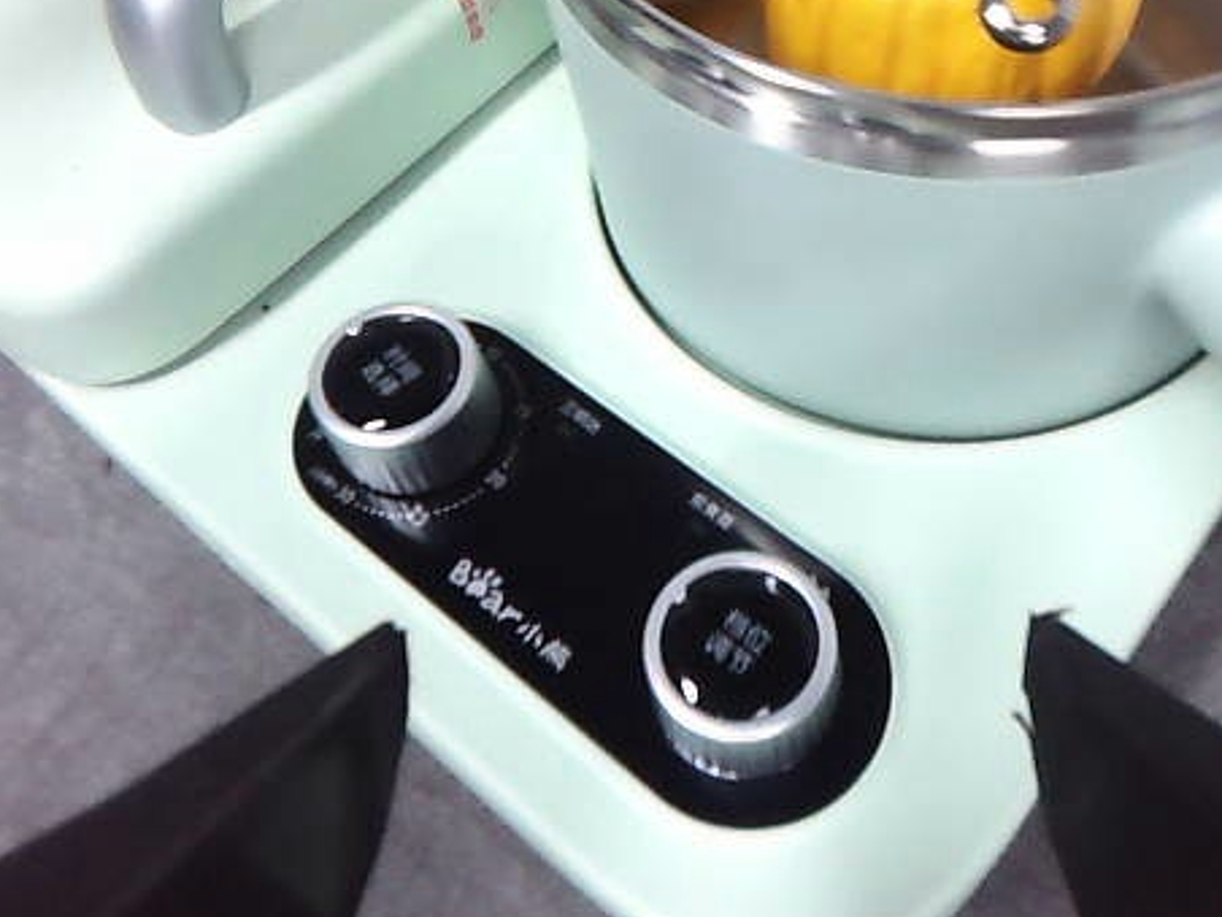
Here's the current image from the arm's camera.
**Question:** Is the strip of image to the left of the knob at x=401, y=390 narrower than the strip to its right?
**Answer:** yes

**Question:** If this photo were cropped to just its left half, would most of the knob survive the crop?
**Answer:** yes

